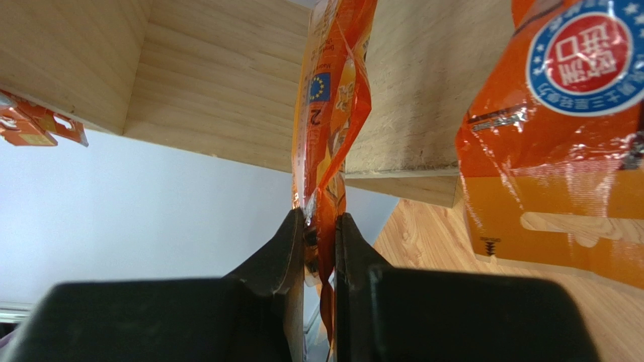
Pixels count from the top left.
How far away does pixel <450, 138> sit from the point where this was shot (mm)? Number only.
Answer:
150
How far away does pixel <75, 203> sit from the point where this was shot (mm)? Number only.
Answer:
583
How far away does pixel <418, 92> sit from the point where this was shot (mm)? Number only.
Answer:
182
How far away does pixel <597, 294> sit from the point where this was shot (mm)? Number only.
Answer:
263
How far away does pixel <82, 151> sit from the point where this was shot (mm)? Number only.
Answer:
527
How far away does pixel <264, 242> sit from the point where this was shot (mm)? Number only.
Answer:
690
